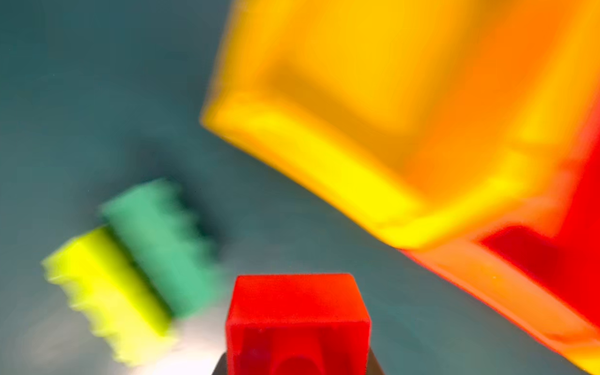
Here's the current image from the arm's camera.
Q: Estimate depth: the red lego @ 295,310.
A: 7.1 centimetres
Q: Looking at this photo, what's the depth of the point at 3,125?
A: 16.6 centimetres
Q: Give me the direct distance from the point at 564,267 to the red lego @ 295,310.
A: 21.6 centimetres
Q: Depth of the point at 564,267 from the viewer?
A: 20.9 centimetres
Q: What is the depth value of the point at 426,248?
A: 16.7 centimetres
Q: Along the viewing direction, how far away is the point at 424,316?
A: 22.2 centimetres
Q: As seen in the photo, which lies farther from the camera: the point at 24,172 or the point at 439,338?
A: The point at 439,338
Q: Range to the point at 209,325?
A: 19.7 centimetres
